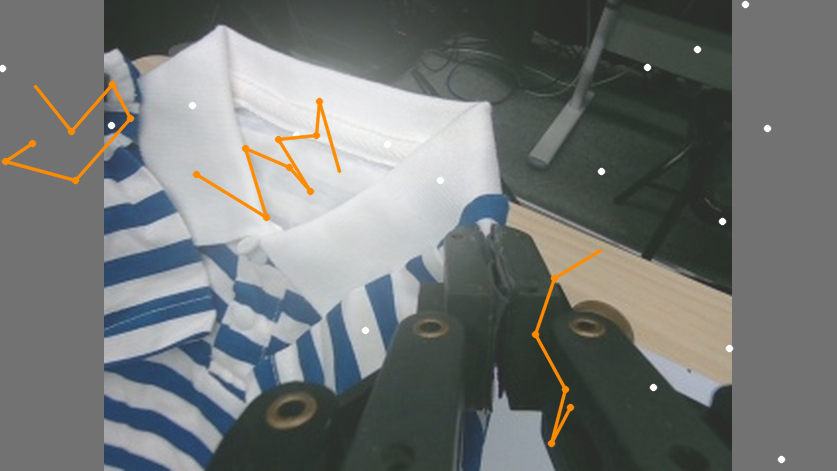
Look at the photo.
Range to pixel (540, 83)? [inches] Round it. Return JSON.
{"result_in": 64}
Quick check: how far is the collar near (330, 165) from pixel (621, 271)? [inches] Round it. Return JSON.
{"result_in": 11}
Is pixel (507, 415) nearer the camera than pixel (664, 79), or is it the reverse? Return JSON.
{"result": "pixel (507, 415)"}
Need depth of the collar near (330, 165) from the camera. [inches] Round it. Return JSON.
{"result_in": 6}
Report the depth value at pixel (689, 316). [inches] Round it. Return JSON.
{"result_in": 12}
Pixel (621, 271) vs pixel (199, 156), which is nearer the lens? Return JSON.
{"result": "pixel (199, 156)"}
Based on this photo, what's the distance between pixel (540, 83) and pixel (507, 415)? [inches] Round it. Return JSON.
{"result_in": 63}
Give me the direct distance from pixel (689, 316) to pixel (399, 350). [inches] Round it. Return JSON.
{"result_in": 13}
